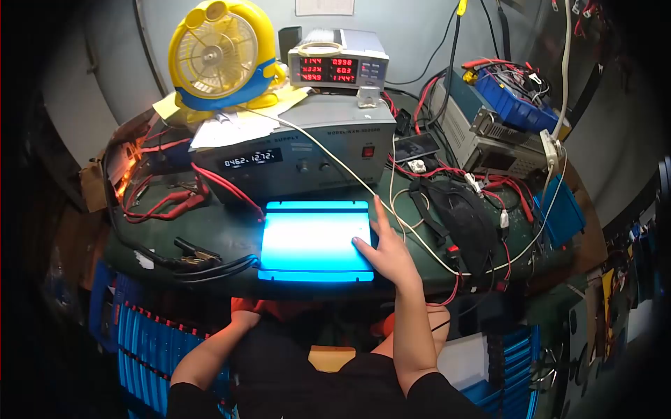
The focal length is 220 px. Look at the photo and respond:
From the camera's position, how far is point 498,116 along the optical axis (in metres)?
0.443

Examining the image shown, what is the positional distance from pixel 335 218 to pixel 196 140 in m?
0.330

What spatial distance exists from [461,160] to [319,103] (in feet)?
1.609

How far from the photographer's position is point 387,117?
401 mm

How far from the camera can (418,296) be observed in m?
0.347

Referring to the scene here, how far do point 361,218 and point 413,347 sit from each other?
28.3 centimetres

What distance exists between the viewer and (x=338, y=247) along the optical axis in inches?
16.39

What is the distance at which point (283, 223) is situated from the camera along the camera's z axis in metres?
0.441

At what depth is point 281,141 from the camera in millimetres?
383

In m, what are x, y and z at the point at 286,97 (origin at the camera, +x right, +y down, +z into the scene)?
(-0.131, -0.249, 0.411)

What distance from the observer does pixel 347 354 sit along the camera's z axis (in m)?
0.571

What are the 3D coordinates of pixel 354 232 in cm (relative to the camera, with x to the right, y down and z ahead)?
(1.8, 4.4, 42.6)

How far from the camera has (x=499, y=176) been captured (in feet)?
2.007

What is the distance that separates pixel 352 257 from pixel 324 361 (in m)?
0.417

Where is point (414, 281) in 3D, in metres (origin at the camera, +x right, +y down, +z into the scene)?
(0.122, 0.126, 0.352)

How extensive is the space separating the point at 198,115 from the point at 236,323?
521 millimetres

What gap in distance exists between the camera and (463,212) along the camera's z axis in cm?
48.8
